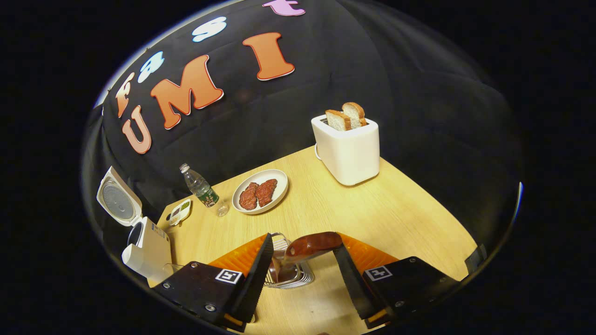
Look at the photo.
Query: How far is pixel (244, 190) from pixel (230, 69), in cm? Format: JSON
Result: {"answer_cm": 56.9}
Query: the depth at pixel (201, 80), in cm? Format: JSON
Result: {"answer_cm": 41.7}
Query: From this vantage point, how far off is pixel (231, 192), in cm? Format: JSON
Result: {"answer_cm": 54.2}
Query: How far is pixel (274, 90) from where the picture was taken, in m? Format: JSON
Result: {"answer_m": 0.535}
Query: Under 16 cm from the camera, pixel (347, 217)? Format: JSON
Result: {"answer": false}
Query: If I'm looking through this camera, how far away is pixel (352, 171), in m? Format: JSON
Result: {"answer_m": 0.338}
